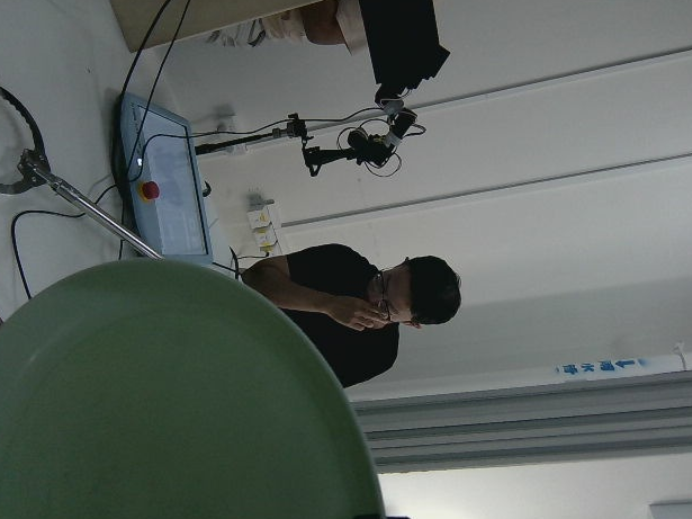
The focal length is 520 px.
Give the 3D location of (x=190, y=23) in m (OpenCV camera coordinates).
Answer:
(-0.275, -0.419, 0.932)

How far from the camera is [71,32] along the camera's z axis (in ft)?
2.667

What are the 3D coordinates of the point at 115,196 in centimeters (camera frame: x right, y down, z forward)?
(-37.4, -10.2, 85.1)

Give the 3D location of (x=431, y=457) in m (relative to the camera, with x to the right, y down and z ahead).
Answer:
(0.075, 0.173, 0.455)

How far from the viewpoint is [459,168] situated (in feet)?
7.807

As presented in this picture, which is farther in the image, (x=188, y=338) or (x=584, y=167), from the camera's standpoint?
(x=584, y=167)

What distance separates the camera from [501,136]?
229.8 cm

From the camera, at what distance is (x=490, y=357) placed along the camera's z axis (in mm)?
2745

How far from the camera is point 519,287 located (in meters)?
2.586

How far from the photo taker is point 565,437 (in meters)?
0.426

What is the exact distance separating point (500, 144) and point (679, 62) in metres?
0.748

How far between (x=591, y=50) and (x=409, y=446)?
7.044ft

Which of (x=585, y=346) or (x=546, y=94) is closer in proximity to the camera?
(x=546, y=94)

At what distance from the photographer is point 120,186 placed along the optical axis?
33.81 inches

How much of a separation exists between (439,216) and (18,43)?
1.999m

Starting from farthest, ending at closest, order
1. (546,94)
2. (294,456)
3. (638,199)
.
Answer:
(638,199), (546,94), (294,456)

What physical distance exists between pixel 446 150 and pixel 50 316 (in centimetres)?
227.7

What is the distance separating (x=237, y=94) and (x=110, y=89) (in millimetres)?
1522

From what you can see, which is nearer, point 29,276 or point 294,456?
point 294,456

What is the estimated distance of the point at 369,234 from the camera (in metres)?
2.577

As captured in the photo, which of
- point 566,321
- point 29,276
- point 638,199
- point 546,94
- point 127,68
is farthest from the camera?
point 566,321

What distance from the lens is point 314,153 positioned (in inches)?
48.35

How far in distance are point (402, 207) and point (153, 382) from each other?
232.7 cm
